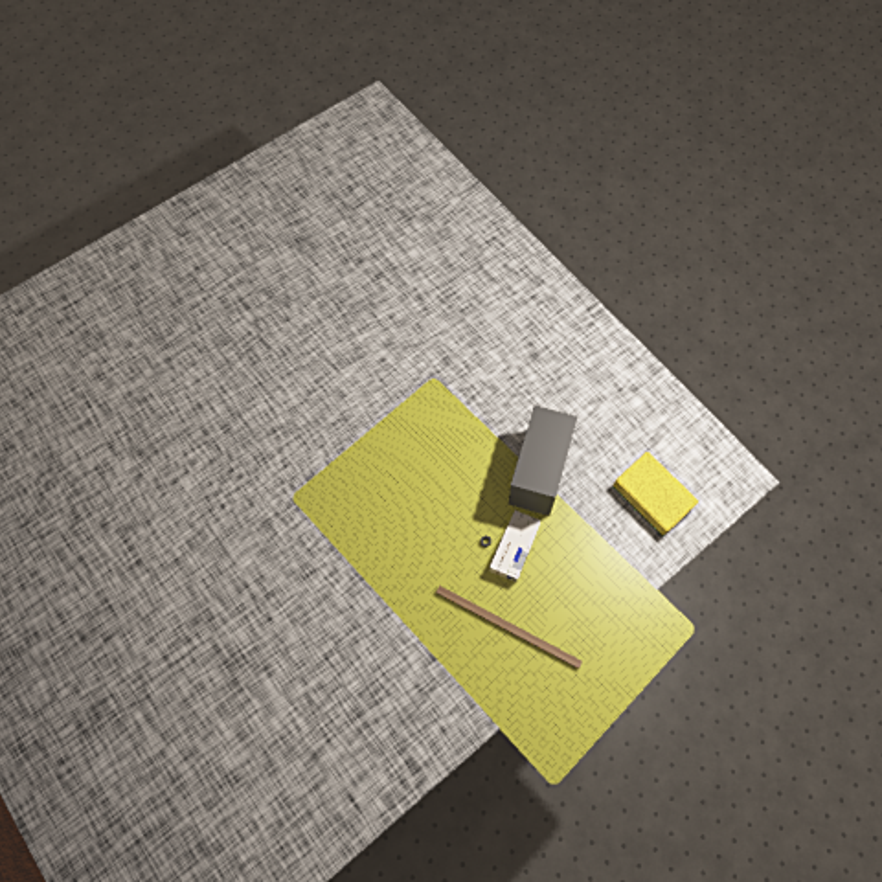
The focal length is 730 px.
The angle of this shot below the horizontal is 68°.
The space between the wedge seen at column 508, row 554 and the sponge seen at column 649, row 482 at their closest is 0.129 m.
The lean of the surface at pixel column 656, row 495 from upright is 90°.
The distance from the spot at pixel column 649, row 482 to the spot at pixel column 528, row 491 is 0.205 m.
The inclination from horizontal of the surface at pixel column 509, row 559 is 16°.
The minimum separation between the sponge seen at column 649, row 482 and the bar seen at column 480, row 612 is 0.232 m.
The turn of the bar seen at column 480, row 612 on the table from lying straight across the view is 29°.
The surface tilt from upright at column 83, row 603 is 90°.
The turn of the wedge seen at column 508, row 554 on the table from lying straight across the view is 66°.
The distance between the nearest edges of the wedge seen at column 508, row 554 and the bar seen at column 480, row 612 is 0.055 m.
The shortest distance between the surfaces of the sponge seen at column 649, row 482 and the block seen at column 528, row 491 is 0.084 m.
